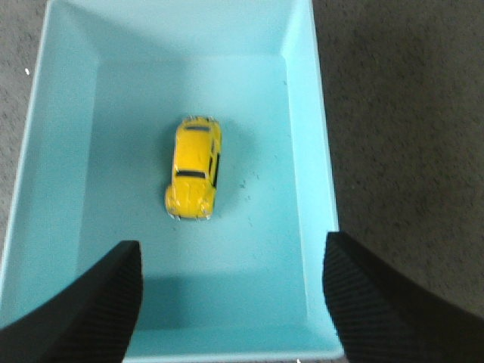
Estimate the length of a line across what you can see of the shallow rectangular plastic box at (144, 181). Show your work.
True size ≈ 23.5 cm
Edge pixels: (17, 181), (332, 181)
Size in the image = 332 − 17 = 315 px
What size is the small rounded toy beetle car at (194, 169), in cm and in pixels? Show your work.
True size ≈ 10.2 cm
Edge pixels: (187, 218), (202, 116)
Size in the image = √((202 − 187)² + (218 − 116)²) = 103 px
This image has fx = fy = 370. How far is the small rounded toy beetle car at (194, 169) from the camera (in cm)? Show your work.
Distance = focal length × true size ÷ size in the image = 370 × 10.2 ÷ 103 = 36.6 cm
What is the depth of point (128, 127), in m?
0.408
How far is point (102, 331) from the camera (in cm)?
8.3
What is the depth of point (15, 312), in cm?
26.6
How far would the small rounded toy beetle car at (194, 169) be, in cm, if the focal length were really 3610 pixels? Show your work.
Distance = focal length × true size ÷ size in the image = 3610 × 10.2 ÷ 103 = 357.5 cm
